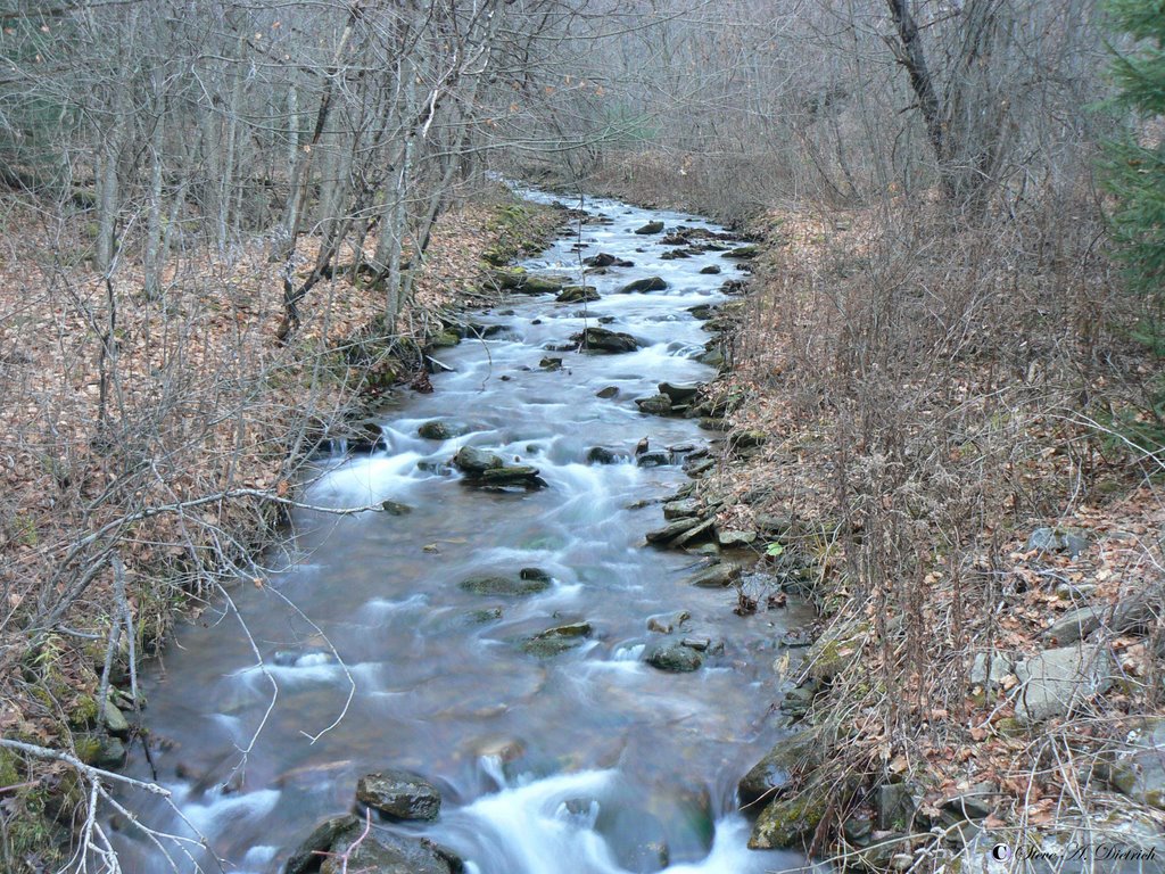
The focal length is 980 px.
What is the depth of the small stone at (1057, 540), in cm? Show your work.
Edge pixels: (1028, 537), (1087, 546)
True span ≈ 32.8 cm
Span in pixels = √((1087 − 1028)² + (546 − 537)²) = 60 px
Distance = focal length × true span / span in pixels = 980 × 32.8 / 60 = 535.7 cm
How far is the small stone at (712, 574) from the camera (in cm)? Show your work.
Edge pixels: (691, 578), (740, 574)
True span ≈ 37.1 cm
Span in pixels = √((740 − 691)² + (578 − 574)²) = 49 px
Distance = focal length × true span / span in pixels = 980 × 37.1 / 49 = 742.0 cm
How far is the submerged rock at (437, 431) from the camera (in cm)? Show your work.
Edge pixels: (417, 431), (452, 431)
True span ≈ 37.2 cm
Span in pixels = 452 − 417 = 35 px
Distance = focal length × true span / span in pixels = 980 × 37.2 / 35 = 1041.6 cm
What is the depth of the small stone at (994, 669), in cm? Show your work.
Edge pixels: (970, 669), (1012, 669)
True span ≈ 20.0 cm
Span in pixels = 1012 − 970 = 42 px
Distance = focal length × true span / span in pixels = 980 × 20.0 / 42 = 466.7 cm
